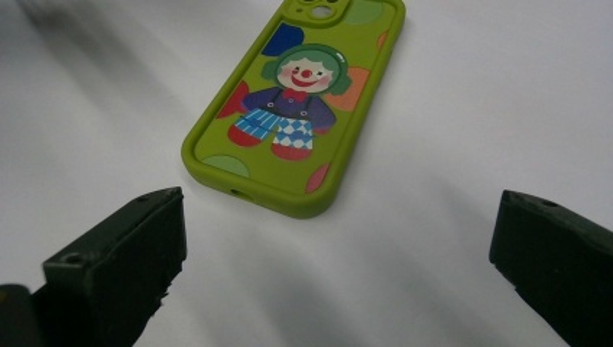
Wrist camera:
[request] does the camera sit more than 200 mm from pixel 178,297
a: Yes b: No
[reply] b
[request] Say how far pixel 343,318 is from pixel 389,86.
a: 120 mm b: 58 mm
[reply] a
[request] In this picture, how far from the camera is the case at pixel 297,109?
a: 155 mm b: 37 mm c: 75 mm
[reply] a
